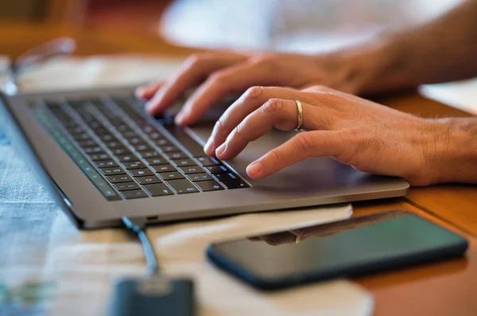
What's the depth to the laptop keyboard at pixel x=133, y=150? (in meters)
0.761 m
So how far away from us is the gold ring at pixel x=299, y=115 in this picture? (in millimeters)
705 mm
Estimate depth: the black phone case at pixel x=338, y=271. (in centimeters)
55.6 cm
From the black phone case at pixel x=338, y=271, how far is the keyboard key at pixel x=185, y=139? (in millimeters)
274 mm
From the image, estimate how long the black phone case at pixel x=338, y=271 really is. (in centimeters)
15.4 cm
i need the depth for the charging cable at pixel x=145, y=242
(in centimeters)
60.0 cm
